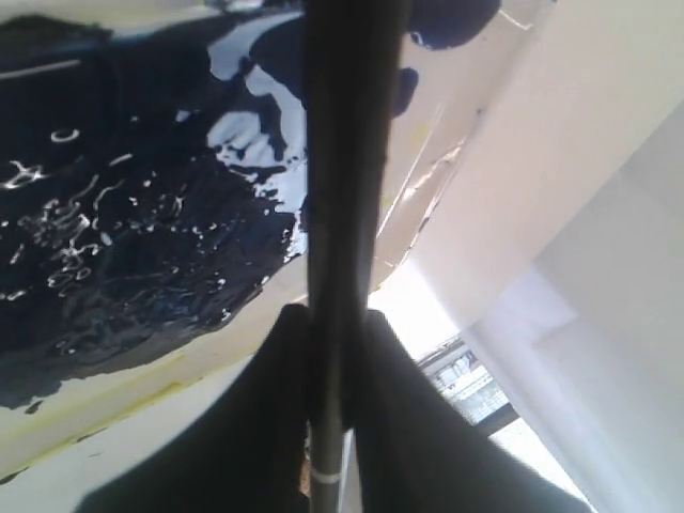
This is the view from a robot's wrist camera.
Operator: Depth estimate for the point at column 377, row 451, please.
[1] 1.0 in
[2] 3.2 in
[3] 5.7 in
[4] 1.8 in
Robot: 2
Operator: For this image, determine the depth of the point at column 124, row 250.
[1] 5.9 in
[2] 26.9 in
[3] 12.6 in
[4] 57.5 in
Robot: 1
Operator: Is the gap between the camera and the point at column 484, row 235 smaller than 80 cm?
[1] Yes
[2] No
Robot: 1
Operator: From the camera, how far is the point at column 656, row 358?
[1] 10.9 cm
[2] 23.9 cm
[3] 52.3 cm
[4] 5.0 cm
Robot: 3
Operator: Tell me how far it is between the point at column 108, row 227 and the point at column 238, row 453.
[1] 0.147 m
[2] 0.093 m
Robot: 2
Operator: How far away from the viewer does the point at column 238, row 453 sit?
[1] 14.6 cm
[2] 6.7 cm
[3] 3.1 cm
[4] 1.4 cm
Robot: 2
